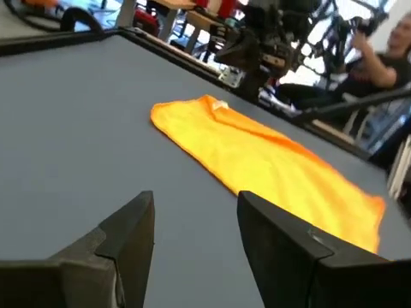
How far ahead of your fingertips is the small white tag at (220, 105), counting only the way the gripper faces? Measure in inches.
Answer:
17.0 in or so.
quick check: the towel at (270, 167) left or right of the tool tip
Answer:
Right for the towel at (270, 167).
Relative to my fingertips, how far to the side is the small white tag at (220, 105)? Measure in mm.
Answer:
I'd say 83 mm right.
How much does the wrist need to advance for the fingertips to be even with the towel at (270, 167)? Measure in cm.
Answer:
About 30.5 cm along the axis.
